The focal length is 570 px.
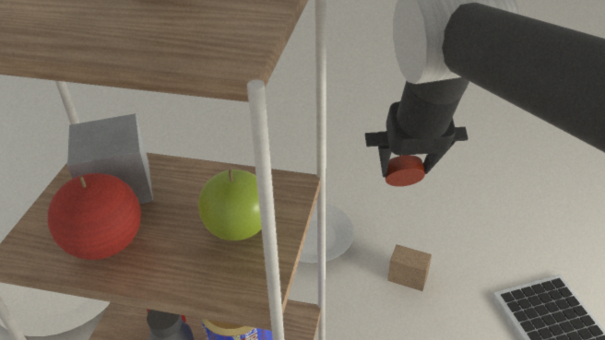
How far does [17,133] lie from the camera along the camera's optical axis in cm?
131.9

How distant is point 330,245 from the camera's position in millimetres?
1035

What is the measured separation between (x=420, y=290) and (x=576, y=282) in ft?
0.88

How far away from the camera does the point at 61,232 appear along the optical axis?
435 mm

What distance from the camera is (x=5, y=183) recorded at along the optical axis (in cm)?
118.8

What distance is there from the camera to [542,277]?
973 millimetres

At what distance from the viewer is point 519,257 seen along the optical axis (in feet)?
3.31

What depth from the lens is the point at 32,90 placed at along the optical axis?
145.3cm

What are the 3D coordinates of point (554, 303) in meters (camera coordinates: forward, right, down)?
(0.913, 0.405, 0.214)

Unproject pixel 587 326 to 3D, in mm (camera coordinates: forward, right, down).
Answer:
(883, 442, 243)

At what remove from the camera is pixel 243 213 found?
451 mm

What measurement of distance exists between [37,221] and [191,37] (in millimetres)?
277

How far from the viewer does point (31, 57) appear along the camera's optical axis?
31.2 centimetres

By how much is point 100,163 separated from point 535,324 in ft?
2.33

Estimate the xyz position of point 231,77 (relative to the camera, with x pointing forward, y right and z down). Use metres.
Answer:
(0.292, -0.036, -0.047)
